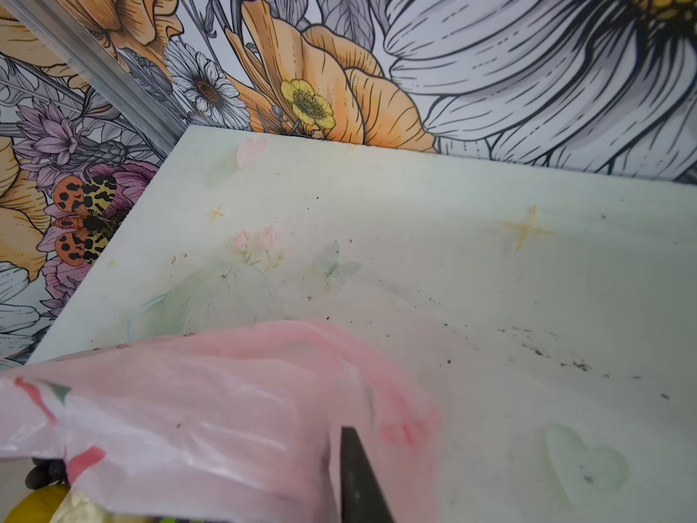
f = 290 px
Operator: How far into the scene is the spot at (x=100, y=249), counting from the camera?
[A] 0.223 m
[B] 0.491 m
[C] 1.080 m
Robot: B
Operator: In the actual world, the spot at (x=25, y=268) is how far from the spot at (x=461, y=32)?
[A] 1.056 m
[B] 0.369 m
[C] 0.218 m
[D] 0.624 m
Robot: D
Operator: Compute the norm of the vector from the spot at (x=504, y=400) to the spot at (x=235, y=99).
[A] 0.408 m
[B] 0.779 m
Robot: A
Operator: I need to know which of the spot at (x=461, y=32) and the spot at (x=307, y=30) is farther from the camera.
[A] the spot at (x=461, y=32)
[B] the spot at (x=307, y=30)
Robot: B
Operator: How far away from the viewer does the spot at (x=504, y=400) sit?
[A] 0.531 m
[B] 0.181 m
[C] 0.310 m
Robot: B
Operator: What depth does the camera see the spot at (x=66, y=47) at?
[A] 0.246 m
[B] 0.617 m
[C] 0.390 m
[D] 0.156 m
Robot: C
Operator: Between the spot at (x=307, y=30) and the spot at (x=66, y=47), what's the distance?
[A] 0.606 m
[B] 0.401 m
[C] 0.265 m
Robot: B
